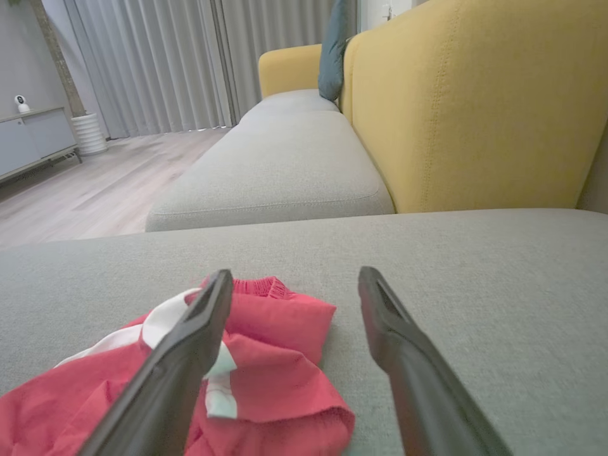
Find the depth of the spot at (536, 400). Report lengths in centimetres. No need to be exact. Approximately 20 centimetres
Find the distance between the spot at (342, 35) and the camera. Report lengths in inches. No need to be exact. Approximately 67 inches
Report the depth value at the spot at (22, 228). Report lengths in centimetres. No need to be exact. Approximately 157 centimetres
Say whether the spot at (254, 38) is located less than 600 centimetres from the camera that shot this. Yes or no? Yes
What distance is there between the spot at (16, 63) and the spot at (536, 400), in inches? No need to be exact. Approximately 153 inches
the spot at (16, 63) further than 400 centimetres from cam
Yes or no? No
